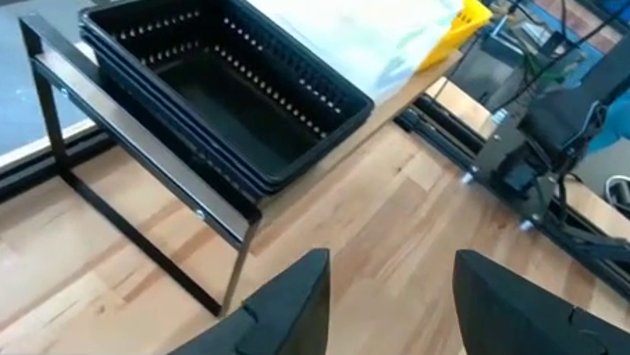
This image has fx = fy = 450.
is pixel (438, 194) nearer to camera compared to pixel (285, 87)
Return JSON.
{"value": false}

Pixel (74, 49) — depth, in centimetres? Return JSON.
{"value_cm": 31.2}

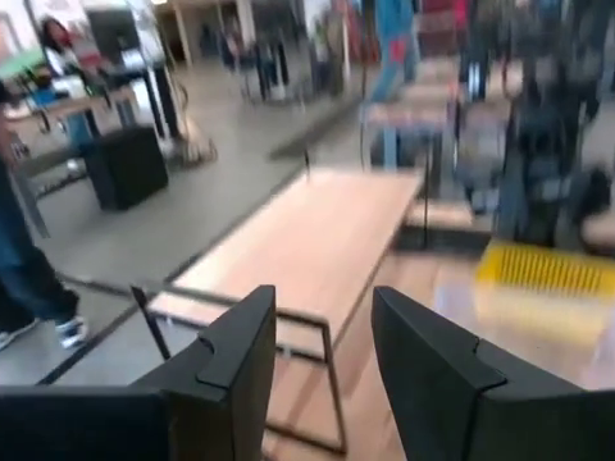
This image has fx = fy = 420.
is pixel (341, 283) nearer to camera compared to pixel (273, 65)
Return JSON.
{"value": true}

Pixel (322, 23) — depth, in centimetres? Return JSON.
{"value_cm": 452.9}

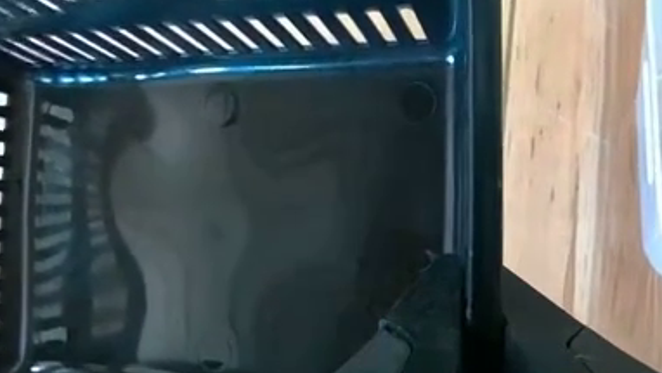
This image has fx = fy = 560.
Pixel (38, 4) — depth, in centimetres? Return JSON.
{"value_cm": 17.3}

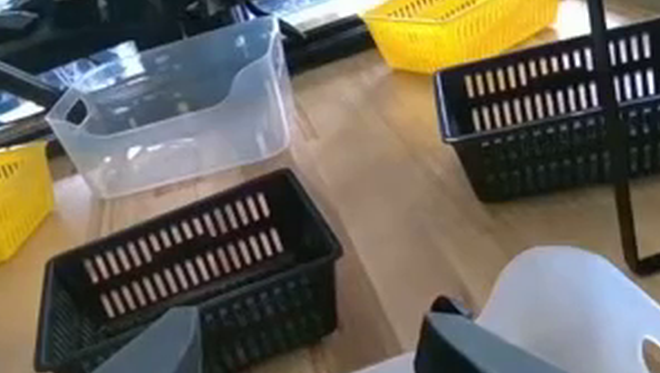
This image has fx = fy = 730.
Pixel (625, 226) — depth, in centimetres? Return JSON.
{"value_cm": 36.7}

